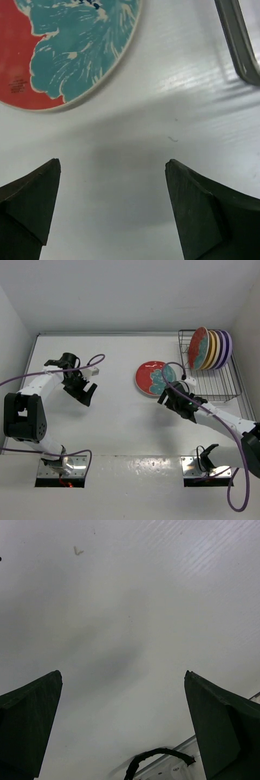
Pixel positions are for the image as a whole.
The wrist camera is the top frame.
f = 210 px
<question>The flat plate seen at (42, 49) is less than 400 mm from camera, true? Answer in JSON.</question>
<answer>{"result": true}</answer>
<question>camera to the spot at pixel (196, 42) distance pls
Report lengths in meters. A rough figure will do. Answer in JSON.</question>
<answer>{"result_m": 0.19}</answer>
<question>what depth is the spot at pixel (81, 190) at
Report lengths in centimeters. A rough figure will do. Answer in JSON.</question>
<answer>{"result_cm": 23}</answer>
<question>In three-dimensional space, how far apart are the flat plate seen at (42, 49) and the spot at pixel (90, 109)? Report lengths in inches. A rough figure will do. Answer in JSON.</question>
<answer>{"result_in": 3}</answer>
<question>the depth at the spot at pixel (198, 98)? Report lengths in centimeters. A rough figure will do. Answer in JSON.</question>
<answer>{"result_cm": 19}</answer>
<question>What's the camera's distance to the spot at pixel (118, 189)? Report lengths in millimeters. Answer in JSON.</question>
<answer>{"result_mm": 221}</answer>
